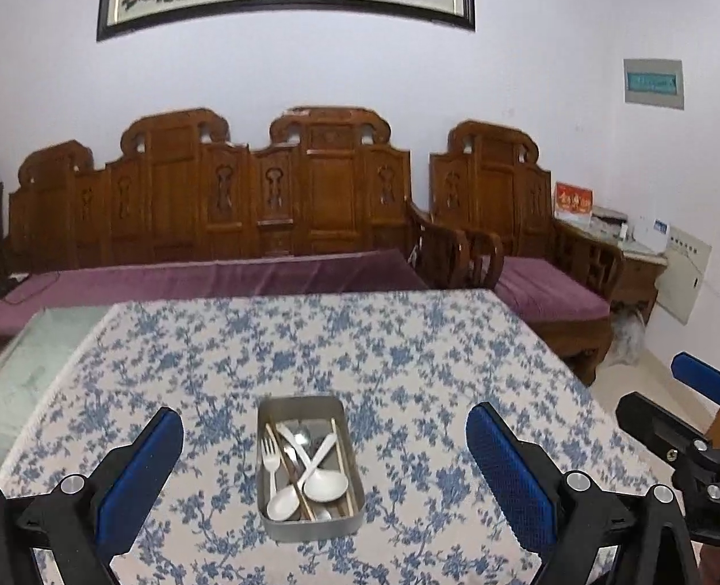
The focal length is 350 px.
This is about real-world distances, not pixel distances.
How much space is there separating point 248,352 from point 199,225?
96.6 centimetres

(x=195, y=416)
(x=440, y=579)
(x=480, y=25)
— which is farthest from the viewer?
(x=480, y=25)

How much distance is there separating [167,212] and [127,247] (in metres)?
0.258

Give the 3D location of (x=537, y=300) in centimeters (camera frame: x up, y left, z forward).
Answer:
(-2.3, -64.4, 116.4)

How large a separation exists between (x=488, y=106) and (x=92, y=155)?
1945mm

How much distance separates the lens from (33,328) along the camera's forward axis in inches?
25.67

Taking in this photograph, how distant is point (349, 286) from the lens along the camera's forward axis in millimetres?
1260

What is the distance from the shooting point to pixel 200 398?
54.0cm

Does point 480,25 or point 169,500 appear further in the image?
point 480,25

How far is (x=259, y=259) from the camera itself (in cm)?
143.0

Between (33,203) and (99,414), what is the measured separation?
1.572 metres

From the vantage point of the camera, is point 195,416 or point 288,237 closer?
point 195,416

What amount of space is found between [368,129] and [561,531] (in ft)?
5.293

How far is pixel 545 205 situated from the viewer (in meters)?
1.657

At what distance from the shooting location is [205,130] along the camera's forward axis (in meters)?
1.336

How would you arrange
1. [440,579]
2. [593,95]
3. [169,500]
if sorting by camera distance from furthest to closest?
[593,95] > [169,500] > [440,579]

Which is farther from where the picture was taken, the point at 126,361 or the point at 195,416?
the point at 126,361

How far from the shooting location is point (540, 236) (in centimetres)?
167.6

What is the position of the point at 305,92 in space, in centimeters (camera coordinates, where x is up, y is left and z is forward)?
(88.0, 21.8, 136.6)

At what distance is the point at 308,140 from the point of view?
1426 mm

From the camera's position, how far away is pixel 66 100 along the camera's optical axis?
3.612ft

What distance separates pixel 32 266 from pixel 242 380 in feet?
5.396

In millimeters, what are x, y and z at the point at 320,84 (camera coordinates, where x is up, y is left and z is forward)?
(917, 155, 1361)
